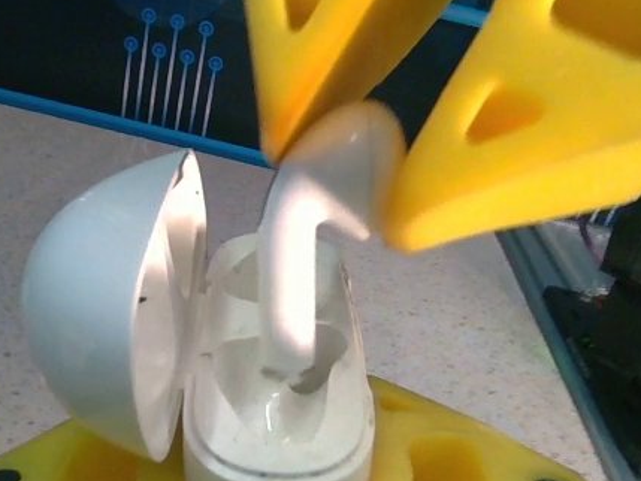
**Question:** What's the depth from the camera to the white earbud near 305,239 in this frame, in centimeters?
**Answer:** It's about 6.3cm away.

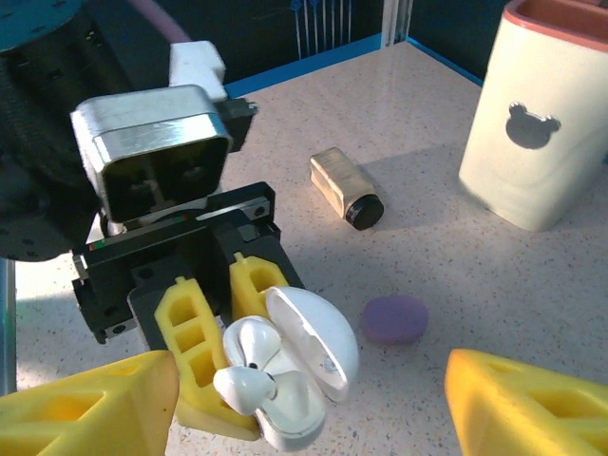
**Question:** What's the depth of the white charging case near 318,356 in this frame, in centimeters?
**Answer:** It's about 12.3cm away.

